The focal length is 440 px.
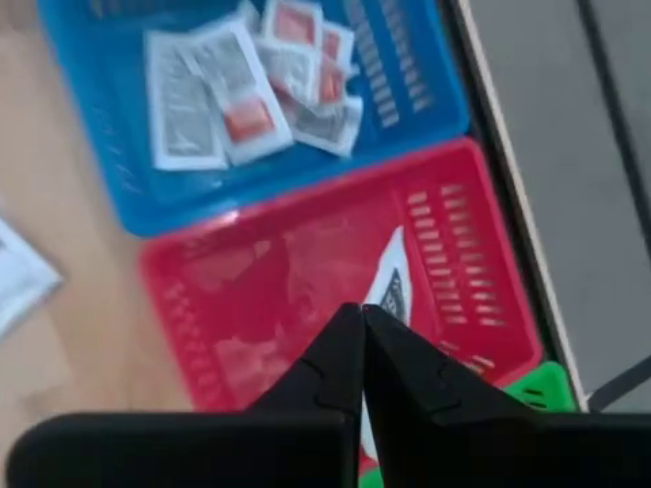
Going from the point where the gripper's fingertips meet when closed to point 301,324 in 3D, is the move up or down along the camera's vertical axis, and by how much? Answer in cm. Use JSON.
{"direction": "down", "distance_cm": 2.2}

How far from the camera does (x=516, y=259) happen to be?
25.9 centimetres

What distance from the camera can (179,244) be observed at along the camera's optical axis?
15.9 cm

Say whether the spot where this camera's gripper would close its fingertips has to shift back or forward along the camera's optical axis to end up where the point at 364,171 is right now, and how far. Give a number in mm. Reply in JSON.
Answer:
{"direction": "forward", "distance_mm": 69}

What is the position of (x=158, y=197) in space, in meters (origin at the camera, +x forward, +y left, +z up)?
(0.200, 0.076, 0.021)

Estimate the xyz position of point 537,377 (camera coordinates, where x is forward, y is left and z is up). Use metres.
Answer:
(0.212, -0.102, -0.064)

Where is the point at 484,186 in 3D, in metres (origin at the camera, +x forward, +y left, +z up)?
(0.201, -0.072, 0.026)

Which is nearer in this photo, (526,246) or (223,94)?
(223,94)

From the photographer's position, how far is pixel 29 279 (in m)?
0.18

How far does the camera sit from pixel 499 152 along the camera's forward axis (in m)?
0.26

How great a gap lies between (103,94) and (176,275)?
0.08 m

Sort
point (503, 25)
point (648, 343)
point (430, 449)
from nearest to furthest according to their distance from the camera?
point (430, 449) < point (503, 25) < point (648, 343)

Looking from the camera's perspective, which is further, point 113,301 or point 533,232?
point 533,232

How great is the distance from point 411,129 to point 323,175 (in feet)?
0.23

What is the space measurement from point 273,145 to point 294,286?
0.07m

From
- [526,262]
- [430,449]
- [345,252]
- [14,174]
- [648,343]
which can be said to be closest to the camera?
[430,449]

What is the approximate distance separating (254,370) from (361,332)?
0.14 m

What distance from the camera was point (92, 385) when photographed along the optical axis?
0.622 ft

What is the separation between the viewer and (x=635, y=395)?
1525 mm

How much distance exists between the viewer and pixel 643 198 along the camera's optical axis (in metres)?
1.60

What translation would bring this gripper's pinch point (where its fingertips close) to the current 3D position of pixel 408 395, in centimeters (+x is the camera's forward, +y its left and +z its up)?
(-4.3, -0.4, -0.4)

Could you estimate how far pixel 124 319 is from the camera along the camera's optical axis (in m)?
0.20

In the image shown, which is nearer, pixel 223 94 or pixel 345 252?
pixel 223 94

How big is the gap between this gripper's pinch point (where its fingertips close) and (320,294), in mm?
119

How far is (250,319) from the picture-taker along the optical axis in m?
0.21

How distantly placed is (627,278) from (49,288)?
1.80 metres

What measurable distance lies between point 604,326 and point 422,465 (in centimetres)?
171.7
